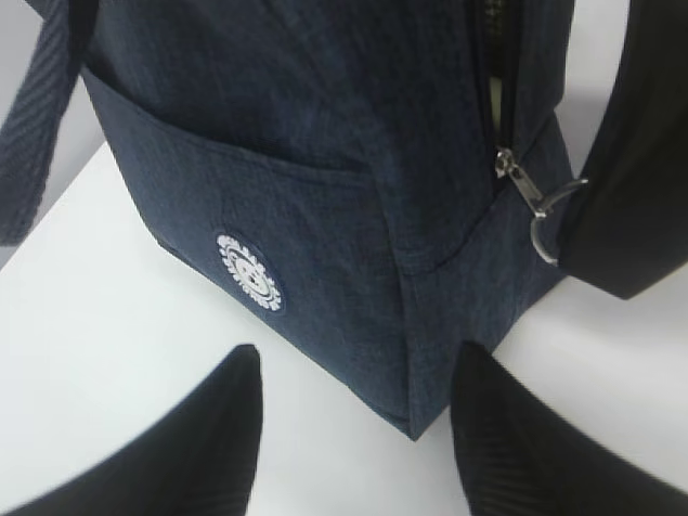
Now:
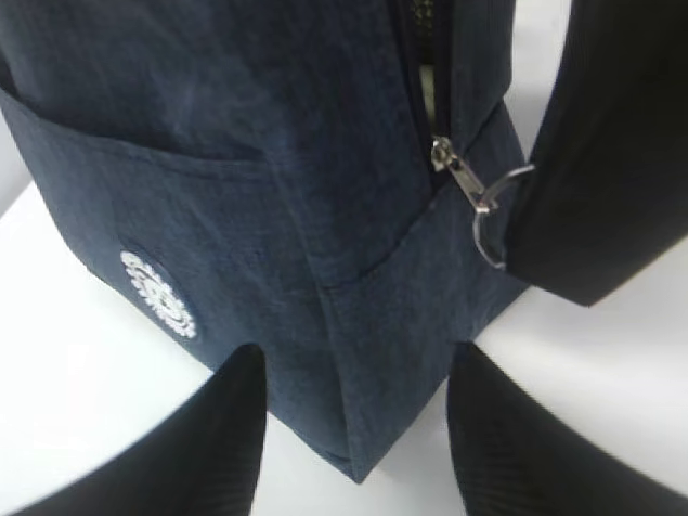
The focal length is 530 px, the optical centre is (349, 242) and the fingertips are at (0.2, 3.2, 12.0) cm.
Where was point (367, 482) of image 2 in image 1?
[420, 440]
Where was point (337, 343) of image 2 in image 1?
[411, 321]
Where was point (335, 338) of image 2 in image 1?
[410, 318]
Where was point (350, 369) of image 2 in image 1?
[419, 343]
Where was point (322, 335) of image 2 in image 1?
[398, 314]
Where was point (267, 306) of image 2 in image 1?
[353, 288]
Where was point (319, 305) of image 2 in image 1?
[399, 289]
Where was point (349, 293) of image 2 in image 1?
[426, 281]
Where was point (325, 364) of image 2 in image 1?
[396, 338]
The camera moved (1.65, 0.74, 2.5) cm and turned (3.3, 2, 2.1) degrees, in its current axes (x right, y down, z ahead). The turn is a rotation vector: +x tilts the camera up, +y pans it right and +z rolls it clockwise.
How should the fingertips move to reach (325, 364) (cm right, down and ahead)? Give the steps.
Match in image 1: (396, 338)
Lens distortion: small
With the camera's turn undone = (396, 338) rotated by (-3.3, -2, -2.1) degrees = (382, 368)
Parallax in x = 382 - 325 = 57 px
Pixels from centre = 382 - 349 = 33 px
Depth = (focal length * move right - pixels from centre * move ahead) / parallax = (530 * 1.65 - 33 * 2.5) / 57 = (874.5 - 82.5) / 57 = 792 / 57 = 13.9 cm
Right of the camera = (x - centre x) * depth / focal length = (325 - 349) * 13.9 / 530 = -0.6 cm
Down from the camera = (y - centre y) * depth / focal length = (364 - 242) * 13.9 / 530 = 3.2 cm
From the fingertips = (right, down, depth) - fingertips = (-0.6, 3.2, 13.9) - (0.2, 3.2, 12.0) = (-0.8, 0.0, 1.9) cm
Between the fingers? no
